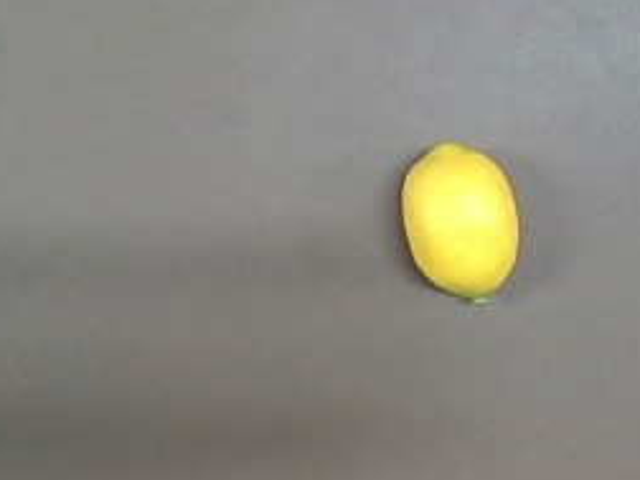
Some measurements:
Does the yellow lemon need to be pushed right or left to be horizontally centred in the photo?
[a] left
[b] right
[a]

I need to know whether the yellow lemon is narrow enough for fingers that open to 100 mm. Is it?
[a] Yes
[b] No
[a]

